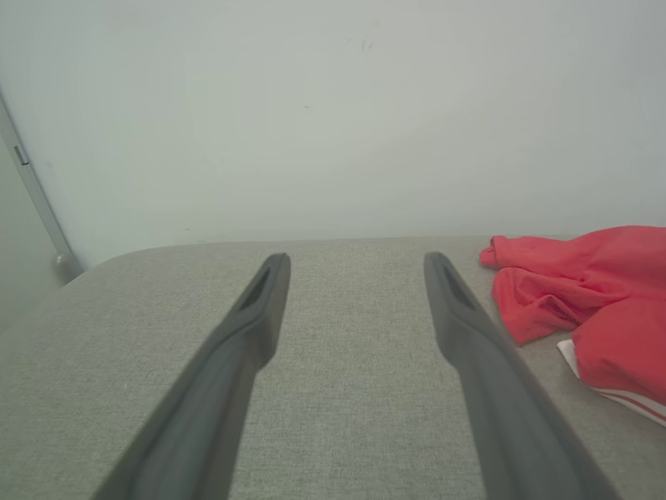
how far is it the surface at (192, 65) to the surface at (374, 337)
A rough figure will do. 0.54 meters
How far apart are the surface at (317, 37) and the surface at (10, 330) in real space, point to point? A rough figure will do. 0.54 meters
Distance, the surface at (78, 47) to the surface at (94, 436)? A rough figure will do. 0.62 meters
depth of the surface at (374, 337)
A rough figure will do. 0.29 meters
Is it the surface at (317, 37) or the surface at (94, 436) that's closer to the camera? The surface at (94, 436)
